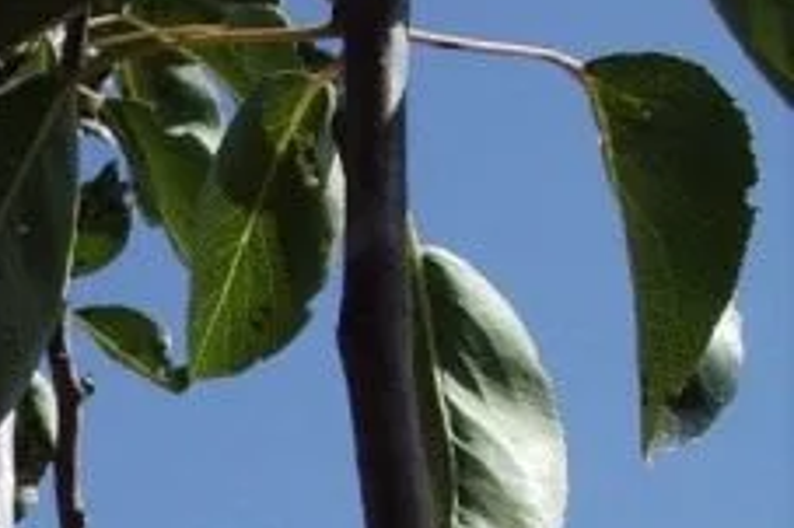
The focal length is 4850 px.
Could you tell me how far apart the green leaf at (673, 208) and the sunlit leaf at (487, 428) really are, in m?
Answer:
Around 0.126 m.
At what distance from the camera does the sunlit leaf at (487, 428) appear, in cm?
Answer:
I'd say 108.9 cm.
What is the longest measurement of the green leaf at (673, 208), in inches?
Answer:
around 3.0 in
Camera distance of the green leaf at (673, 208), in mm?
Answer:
969 mm.
